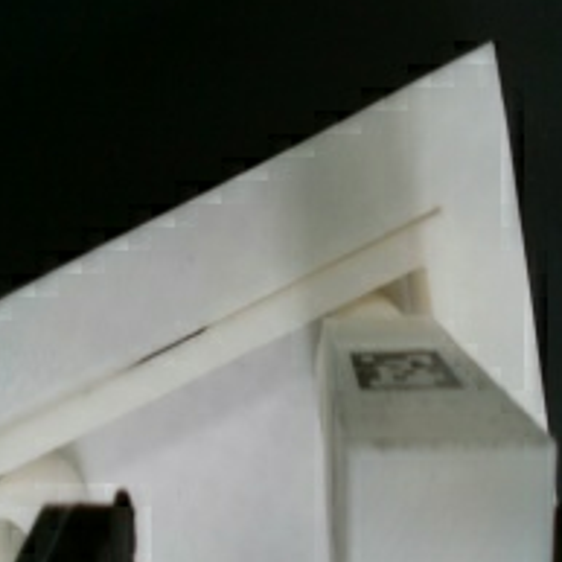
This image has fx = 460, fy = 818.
> Roughly how far is the point at (537, 295) from the point at (115, 414) in the actual scene? Answer in centimetres. Roughly is fine.
about 14 centimetres
> Roughly how far is the point at (42, 208) from the point at (132, 347) in the actual scene? Answer in centimetres. Roughly is fine.
about 5 centimetres
> Roughly how far is the point at (513, 522) from the point at (560, 356) in the actual scene? Answer in centimetres. Roughly is fine.
about 10 centimetres
> So how far away from us is the point at (42, 208) in this picture? Answer in centimetres. Roughly is fine.
about 16 centimetres
> What's the depth of the point at (115, 414) in this frame? Answer in centimetres. Roughly is fine.
about 14 centimetres
> Which of the point at (537, 295) or the point at (513, 522) is the shorter distance from the camera?
the point at (513, 522)
